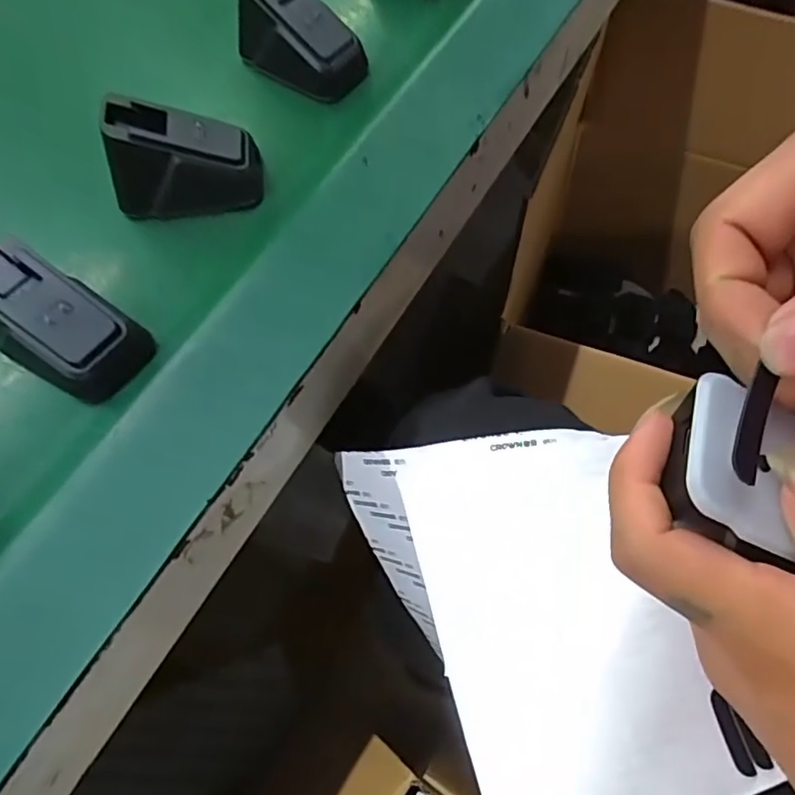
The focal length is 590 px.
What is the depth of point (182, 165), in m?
0.272
